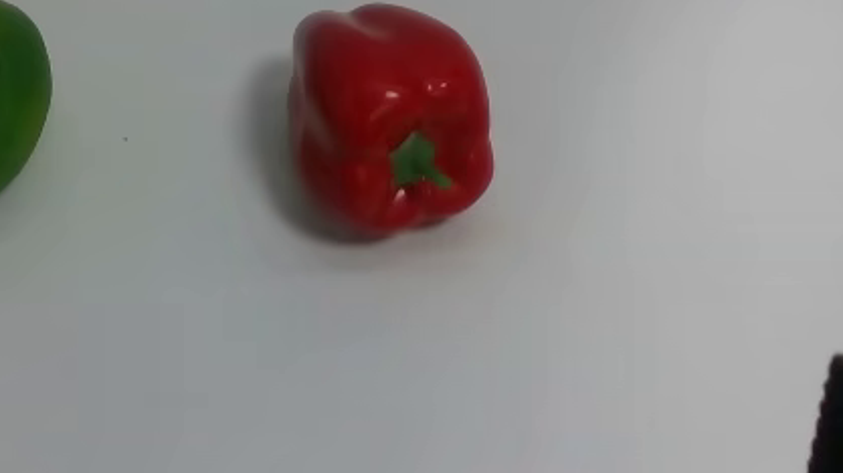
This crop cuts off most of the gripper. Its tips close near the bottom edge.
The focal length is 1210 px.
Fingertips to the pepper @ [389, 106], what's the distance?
around 30.6 cm
